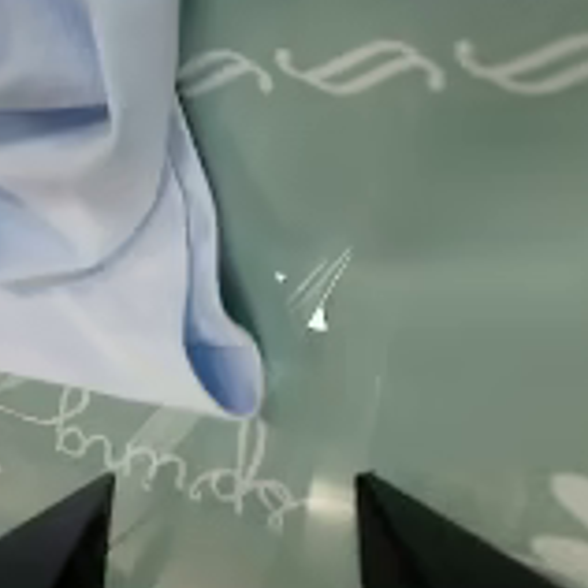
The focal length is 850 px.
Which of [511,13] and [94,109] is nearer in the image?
[511,13]

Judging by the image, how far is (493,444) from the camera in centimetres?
19.5

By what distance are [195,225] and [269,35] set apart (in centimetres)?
5.2

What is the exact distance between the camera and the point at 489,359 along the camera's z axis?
183mm

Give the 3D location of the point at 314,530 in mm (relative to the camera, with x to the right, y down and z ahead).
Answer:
(6, 69, 247)

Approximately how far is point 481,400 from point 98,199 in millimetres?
102

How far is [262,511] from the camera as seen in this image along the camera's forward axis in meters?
0.253

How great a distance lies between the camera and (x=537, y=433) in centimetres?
18.8

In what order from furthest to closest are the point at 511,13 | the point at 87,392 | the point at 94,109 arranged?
the point at 87,392, the point at 94,109, the point at 511,13

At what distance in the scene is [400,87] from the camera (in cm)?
16.1

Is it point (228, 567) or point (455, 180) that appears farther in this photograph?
point (228, 567)

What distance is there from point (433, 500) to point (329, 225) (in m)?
0.077

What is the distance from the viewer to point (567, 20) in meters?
0.141

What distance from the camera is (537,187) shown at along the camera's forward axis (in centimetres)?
15.8

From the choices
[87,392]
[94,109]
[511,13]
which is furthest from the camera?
[87,392]

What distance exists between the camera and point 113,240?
0.215 meters

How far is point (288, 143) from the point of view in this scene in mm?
179

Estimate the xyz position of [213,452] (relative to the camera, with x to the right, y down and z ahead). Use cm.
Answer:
(-2.4, 4.7, 25.1)

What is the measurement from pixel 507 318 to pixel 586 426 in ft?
0.093

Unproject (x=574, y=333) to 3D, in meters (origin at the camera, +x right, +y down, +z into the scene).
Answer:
(0.054, 0.008, 0.170)

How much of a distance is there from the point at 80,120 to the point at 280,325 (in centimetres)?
6.9
